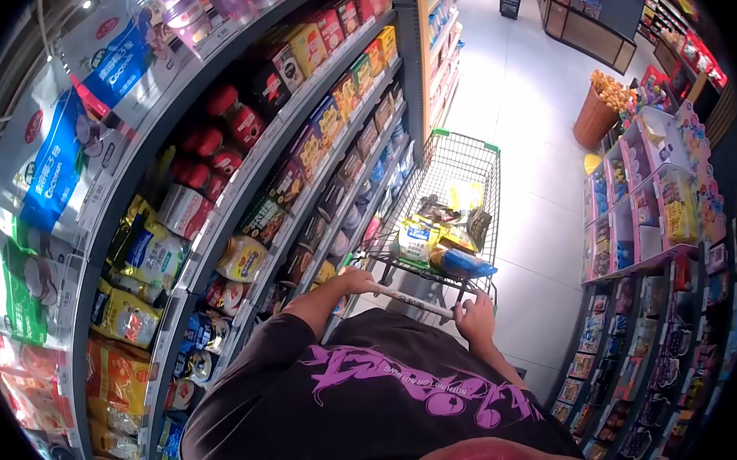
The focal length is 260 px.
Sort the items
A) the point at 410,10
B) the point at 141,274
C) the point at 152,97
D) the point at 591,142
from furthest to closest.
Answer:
the point at 591,142 → the point at 410,10 → the point at 141,274 → the point at 152,97

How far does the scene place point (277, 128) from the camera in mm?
573

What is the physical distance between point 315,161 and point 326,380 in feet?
2.243

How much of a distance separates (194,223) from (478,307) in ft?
2.594

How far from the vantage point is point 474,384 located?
0.292 metres

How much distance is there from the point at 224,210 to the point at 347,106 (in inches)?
22.87

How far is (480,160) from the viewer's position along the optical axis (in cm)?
128.1

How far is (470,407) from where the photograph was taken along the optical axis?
245mm

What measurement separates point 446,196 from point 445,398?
1.219 m

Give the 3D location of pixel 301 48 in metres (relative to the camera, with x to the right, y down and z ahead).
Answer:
(-0.168, -0.462, 0.526)

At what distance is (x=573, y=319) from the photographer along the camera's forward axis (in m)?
1.397

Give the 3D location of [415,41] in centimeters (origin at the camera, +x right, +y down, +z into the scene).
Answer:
(21.8, -84.2, 92.3)

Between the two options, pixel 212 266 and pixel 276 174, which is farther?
pixel 276 174

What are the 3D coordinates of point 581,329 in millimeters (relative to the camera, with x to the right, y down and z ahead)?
(1482, 706, 1243)

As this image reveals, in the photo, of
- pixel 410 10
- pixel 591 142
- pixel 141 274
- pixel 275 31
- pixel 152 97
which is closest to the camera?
pixel 152 97

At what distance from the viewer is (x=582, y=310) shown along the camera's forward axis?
4.263 ft

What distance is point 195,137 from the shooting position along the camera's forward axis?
45.9cm

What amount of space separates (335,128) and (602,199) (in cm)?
200.7

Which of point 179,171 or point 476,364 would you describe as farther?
point 179,171

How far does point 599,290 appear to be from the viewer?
1199mm

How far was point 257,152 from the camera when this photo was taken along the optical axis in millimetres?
549

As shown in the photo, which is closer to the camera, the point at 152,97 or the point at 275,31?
the point at 152,97

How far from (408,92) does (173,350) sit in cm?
151.2
